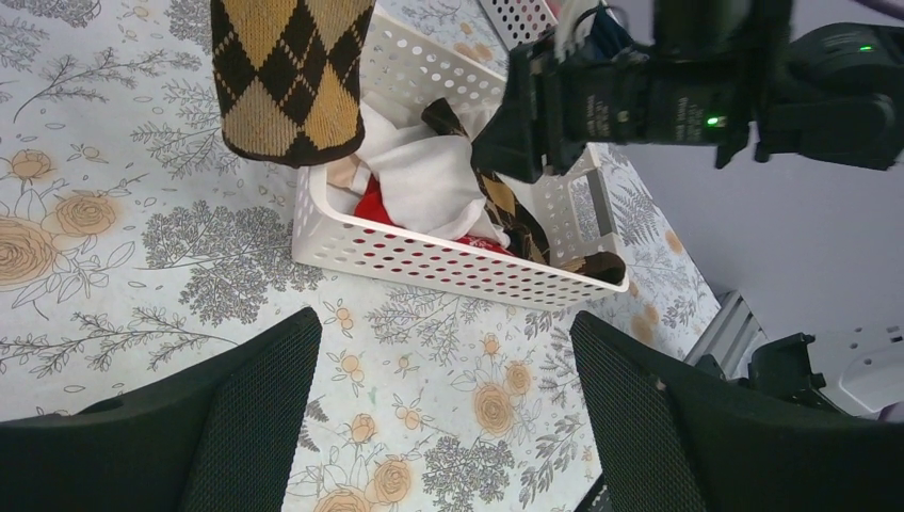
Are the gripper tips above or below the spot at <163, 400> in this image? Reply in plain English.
The gripper tips appear above the spot at <163, 400> in the image.
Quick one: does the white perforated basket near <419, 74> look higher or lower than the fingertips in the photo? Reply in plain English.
The white perforated basket near <419, 74> is higher in the photo.
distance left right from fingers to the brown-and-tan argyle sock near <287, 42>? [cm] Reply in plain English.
Centering the tool tip on the brown-and-tan argyle sock near <287, 42> calls for a sideways translation of 6.9 cm to the left.
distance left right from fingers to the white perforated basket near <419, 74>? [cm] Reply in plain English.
Centering the tool tip on the white perforated basket near <419, 74> calls for a sideways translation of 3.1 cm to the left.
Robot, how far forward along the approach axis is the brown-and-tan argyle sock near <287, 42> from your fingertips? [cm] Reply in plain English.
In the gripper's forward direction, the gap from the tips to the brown-and-tan argyle sock near <287, 42> measures 11.4 cm.
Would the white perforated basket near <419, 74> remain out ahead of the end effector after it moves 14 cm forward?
yes
